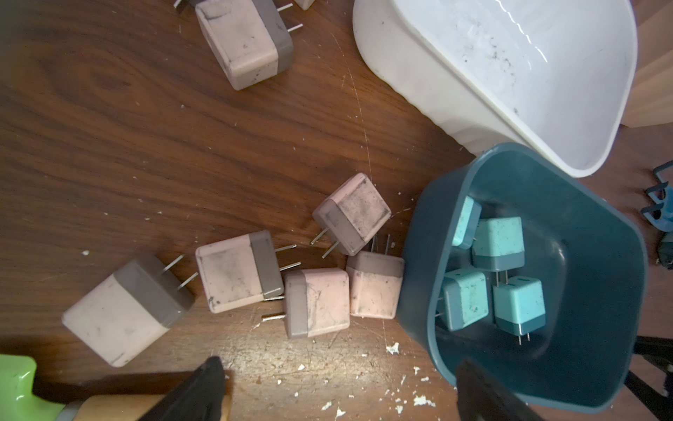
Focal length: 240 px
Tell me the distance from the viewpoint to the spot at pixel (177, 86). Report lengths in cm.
Approximately 15.4 centimetres
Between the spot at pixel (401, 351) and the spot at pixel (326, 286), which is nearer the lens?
The spot at pixel (326, 286)
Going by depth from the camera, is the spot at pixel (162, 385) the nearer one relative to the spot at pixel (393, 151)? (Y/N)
Y
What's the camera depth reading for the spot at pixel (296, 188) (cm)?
Approximately 18.1 centimetres
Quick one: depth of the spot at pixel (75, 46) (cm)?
Approximately 13.7 centimetres
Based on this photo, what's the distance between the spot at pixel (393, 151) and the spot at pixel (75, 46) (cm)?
Approximately 21.7 centimetres
